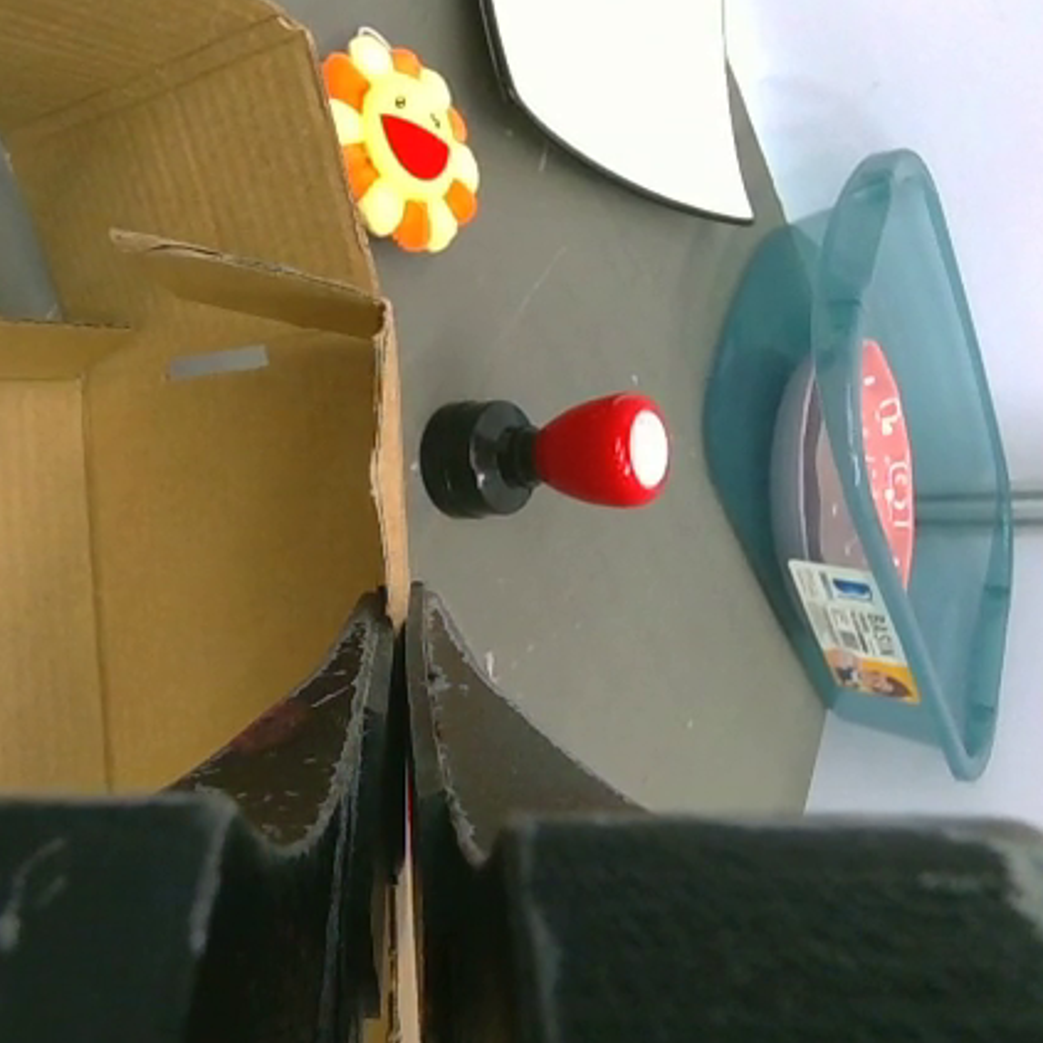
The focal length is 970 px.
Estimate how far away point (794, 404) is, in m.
0.533
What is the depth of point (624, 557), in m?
0.435
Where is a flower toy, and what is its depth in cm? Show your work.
Position in the image: (396, 122)
Edge pixels: (377, 34), (431, 249)
Span in the image = √((431 − 377)² + (249 − 34)²) = 222 px
Physical span ≈ 7.0 cm
Distance from the camera = focal length × physical span ÷ span in the image = 970 × 7.0 ÷ 222 = 30.6 cm
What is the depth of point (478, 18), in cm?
36.4
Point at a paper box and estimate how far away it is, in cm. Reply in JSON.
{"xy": [35, 562], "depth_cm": 21.5}
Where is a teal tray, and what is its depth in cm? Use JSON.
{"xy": [863, 270], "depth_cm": 45.3}
